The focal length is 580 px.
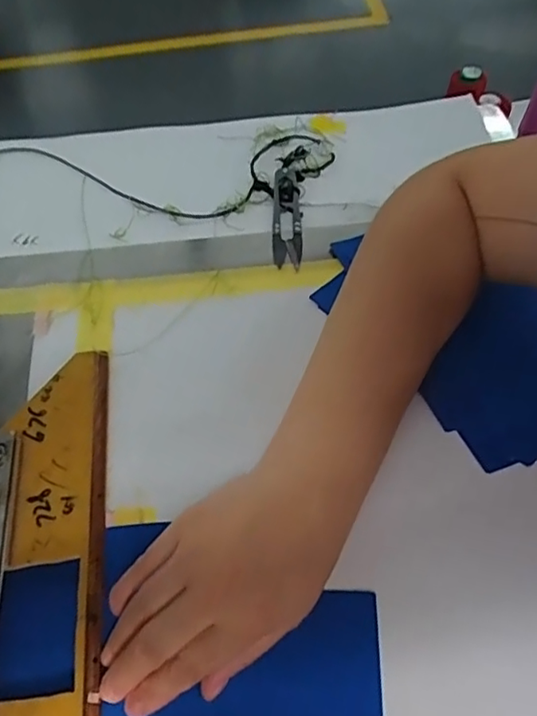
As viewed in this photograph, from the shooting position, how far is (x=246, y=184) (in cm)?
47.7

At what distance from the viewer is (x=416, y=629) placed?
1.008 ft

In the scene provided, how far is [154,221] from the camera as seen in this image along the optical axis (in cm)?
46.1

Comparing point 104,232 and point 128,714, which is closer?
point 128,714

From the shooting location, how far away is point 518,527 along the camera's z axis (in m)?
0.330

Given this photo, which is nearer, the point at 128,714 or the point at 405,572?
the point at 128,714

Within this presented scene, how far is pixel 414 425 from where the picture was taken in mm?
359

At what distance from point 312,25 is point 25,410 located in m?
2.276

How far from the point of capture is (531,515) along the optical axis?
0.332 m

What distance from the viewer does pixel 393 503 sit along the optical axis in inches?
13.51

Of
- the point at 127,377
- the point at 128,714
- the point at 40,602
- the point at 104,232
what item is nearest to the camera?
the point at 128,714

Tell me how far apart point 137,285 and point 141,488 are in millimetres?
158

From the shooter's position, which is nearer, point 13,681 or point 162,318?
point 13,681

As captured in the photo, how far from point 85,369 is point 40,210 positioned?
0.579 feet

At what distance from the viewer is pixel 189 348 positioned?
0.383 metres

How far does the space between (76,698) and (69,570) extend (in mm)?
64

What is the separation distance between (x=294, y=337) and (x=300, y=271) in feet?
0.195

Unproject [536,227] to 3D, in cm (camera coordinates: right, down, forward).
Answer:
(15.6, -7.6, 34.9)

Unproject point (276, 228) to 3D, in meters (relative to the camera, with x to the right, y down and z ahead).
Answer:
(0.005, -0.098, 0.450)

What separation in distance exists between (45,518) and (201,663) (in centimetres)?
12.7

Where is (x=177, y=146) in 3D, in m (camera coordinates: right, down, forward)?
(-0.078, -0.179, 0.503)

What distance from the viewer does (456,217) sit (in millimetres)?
329

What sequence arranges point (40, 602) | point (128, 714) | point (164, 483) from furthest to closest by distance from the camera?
point (164, 483) > point (40, 602) > point (128, 714)
